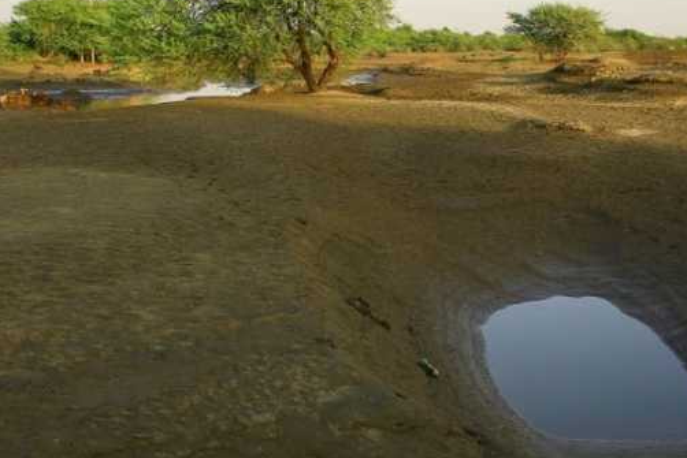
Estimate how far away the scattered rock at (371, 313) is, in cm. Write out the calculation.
Edges: (348, 296), (390, 331)
Physical size ≈ 42.2 cm
Size in the image = sqrt((390 - 348)^2 + (331 - 296)^2) = 55 px
Focal length ≈ 870 px
Distance from the camera = focal length * physical size / size in the image = 870 * 42.2 / 55 = 667.5 cm
